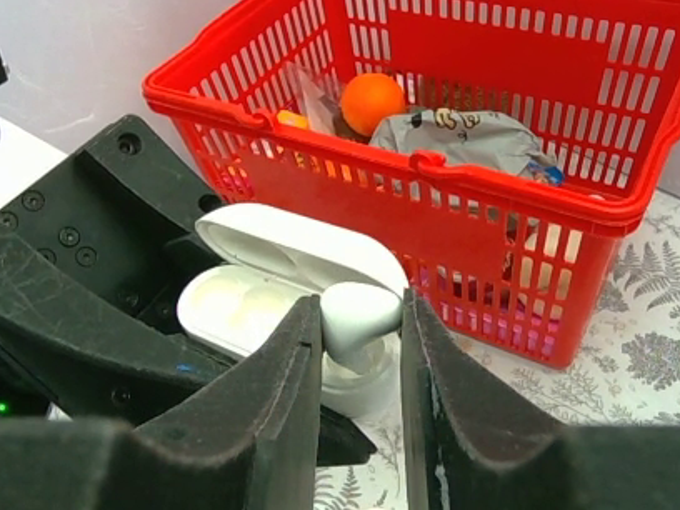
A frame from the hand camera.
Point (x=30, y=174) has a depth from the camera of 8 inches.
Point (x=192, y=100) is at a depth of 22 inches.
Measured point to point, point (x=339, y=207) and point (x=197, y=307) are 16 inches apart.
